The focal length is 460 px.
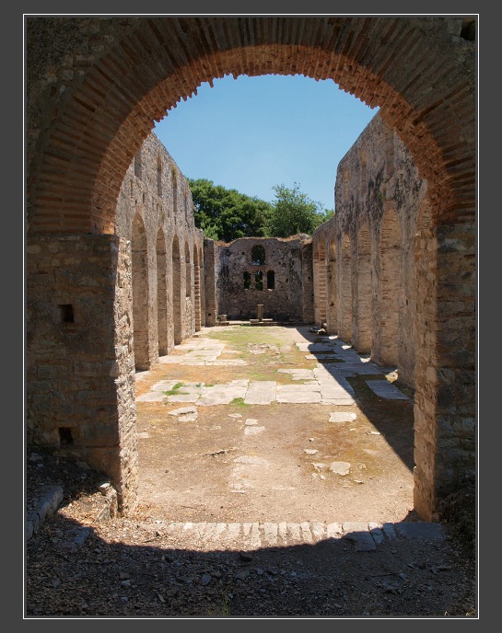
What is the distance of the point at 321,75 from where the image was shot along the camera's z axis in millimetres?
4574

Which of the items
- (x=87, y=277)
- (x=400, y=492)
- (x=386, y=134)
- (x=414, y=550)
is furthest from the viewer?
(x=386, y=134)

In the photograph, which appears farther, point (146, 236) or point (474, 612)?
point (146, 236)

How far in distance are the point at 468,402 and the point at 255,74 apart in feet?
12.6

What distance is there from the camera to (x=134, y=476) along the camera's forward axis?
16.7 ft

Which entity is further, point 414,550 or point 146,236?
point 146,236

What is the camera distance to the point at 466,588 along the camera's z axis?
3.27 metres

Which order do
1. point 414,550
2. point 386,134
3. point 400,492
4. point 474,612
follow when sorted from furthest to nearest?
point 386,134 > point 400,492 > point 414,550 > point 474,612

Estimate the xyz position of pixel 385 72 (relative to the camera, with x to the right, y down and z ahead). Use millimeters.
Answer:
(1224, -2226, 4160)

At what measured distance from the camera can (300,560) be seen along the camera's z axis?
3732 millimetres

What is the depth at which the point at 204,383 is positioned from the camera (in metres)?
11.2

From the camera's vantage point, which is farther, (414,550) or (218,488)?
(218,488)

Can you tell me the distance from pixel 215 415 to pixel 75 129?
18.4 feet

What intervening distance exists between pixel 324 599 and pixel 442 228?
3.19 metres

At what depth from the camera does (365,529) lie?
4.27 metres

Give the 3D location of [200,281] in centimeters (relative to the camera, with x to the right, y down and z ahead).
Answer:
(-269, -188, 2423)

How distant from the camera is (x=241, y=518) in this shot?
4863 mm

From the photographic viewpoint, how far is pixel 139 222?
508 inches

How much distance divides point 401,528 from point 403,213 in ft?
26.5

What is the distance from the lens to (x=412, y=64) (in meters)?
4.10

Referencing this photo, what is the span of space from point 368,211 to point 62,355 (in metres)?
11.3

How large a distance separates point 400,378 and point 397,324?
6.21ft

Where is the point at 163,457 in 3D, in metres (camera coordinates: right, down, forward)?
(-1.26, 2.04, 6.60)
